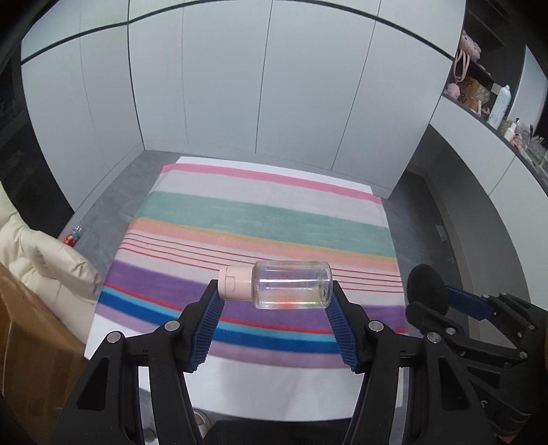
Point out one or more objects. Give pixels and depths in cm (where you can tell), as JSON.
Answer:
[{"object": "striped cloth", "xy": [260, 219], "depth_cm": 42.4}, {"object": "cardboard box", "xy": [24, 342]}, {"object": "cream padded coat", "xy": [38, 260]}, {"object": "black disc", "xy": [426, 284], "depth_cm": 13.6}, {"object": "white table", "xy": [274, 387], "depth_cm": 24.0}, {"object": "small red-capped bottle", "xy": [73, 237]}]

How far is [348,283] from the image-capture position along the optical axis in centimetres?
35.6

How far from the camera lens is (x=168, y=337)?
0.067m

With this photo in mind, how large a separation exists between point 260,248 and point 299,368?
0.718 ft

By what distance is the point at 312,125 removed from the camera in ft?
3.334

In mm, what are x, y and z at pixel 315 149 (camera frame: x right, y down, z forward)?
(247, -474, 1130)

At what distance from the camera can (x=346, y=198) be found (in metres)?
0.497

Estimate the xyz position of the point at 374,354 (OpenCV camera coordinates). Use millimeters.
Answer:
(37, 45, 60)

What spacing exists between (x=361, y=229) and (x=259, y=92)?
0.907 m

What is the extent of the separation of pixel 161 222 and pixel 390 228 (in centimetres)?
117.9

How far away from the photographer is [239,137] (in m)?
1.167

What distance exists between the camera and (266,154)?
123.1 cm

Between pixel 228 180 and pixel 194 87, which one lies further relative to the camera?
pixel 194 87

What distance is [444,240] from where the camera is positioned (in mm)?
1120

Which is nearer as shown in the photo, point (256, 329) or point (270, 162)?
point (256, 329)

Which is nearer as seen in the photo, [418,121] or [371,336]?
[371,336]

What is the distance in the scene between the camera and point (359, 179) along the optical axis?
1.218 metres

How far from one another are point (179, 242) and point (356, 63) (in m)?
1.036
